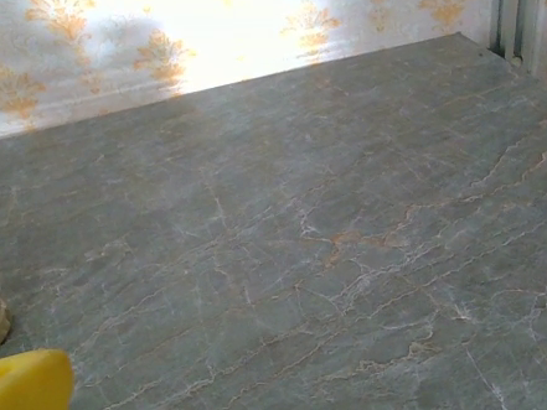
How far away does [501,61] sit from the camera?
0.416 m

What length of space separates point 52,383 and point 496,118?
336 millimetres

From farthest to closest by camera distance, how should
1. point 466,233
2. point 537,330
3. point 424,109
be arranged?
point 424,109 > point 466,233 > point 537,330

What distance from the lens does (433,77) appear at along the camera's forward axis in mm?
413

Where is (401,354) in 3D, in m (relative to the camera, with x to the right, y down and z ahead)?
(0.055, 0.065, 0.206)

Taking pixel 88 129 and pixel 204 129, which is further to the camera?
pixel 88 129

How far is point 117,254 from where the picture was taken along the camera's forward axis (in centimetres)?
30.0

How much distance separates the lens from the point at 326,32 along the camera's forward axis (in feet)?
1.550

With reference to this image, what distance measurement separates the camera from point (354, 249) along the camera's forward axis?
0.263 meters

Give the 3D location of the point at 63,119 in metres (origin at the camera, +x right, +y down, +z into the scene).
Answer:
(-0.201, -0.083, 0.482)

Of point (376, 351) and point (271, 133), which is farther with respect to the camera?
point (271, 133)

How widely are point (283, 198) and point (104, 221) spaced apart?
0.120 meters

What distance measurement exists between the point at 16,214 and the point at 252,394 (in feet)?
0.791

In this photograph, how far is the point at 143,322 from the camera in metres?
0.251

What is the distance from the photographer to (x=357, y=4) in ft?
1.511

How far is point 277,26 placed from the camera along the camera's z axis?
1.519 ft

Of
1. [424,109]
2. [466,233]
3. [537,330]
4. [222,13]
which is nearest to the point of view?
[537,330]

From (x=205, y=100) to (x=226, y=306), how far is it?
260 mm

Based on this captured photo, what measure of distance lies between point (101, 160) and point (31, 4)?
15.5 centimetres

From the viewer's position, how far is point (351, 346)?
215mm

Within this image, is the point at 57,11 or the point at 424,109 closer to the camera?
the point at 424,109

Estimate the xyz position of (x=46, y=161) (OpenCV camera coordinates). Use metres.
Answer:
(-0.187, -0.036, 0.418)

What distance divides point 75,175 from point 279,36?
22.7 cm
